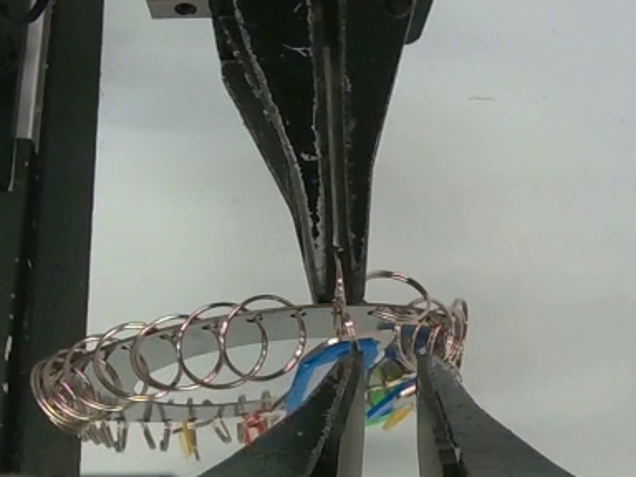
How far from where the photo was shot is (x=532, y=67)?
0.61 m

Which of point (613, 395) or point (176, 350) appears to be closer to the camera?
point (176, 350)

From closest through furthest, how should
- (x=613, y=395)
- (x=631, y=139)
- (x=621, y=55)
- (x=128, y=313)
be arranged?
1. (x=128, y=313)
2. (x=613, y=395)
3. (x=631, y=139)
4. (x=621, y=55)

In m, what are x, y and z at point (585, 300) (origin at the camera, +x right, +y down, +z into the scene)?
(0.218, 0.050, 0.505)

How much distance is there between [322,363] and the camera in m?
0.17

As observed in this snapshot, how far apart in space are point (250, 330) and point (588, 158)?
19.23 inches

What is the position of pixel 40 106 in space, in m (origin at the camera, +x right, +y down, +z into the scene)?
(-0.195, -0.092, 0.493)

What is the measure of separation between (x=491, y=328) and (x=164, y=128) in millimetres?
286

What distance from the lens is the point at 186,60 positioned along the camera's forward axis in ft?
1.76

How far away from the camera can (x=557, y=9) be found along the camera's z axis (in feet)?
2.16

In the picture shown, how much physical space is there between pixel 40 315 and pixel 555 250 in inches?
15.16

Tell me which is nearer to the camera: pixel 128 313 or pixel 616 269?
pixel 128 313

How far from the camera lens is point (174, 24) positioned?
0.55 meters

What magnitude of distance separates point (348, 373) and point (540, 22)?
23.99 inches

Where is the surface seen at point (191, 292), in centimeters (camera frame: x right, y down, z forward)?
(-8.4, 3.7, 44.8)

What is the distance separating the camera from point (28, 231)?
447mm

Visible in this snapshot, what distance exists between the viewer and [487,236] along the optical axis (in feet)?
1.69

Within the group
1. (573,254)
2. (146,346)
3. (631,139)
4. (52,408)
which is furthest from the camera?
(631,139)

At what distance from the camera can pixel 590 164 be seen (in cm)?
57.2

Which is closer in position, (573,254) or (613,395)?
(613,395)

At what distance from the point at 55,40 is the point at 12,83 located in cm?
6.0

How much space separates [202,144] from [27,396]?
0.21 metres

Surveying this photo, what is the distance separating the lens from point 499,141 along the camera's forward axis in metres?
0.56
